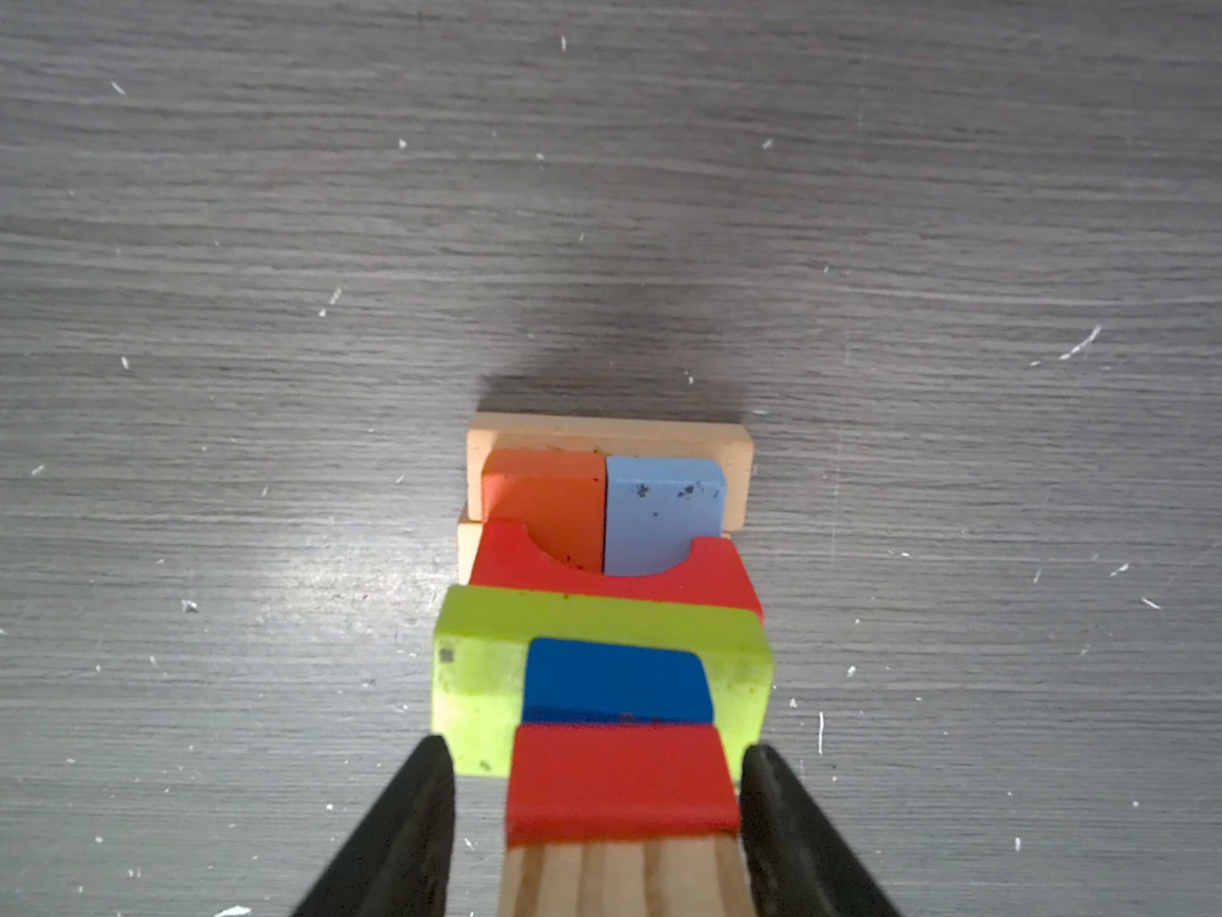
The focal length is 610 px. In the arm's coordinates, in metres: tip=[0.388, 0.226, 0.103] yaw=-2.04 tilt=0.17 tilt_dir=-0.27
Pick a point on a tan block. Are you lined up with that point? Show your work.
Tan block: at (624, 903)
Going straight down, the gripper lands at: (607, 564)
Error right in the image ≈ 0.004 m
Error up in the image ≈ 0.005 m, ignoring height (the point only appears below the landing spot because of the viewpoint)
Image right, in the arm's axes = (cos(yaw), sin(yaw)) = (cos(-2.04), sin(-2.04)) = (-0.452, -0.892)
Image up, in the arm's axes = (-sin(yaw), cos(yaw)) = (0.892, -0.452)
Move = error right · image right + error up · image up = 0.004 · (-0.452, -0.892) + 0.005 · (0.892, -0.452) = (0.003, -0.006) m
Target = tip + move = (0.388, 0.226) + (0.003, -0.006) = (0.391, 0.220) m
Distance to move = √(0.003² + (-0.006)²) = 0.007 m
Lined up (within 0.02 m)? 0.007 < 0.02, so yes
